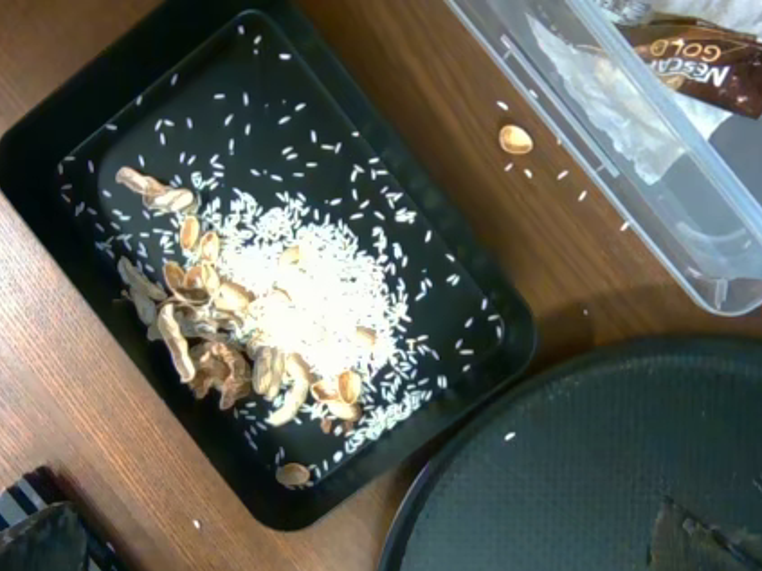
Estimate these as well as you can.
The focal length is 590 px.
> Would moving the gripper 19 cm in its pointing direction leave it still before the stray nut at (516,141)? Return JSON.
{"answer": true}
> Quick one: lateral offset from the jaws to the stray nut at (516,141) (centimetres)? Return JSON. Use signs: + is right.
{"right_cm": 8.5}
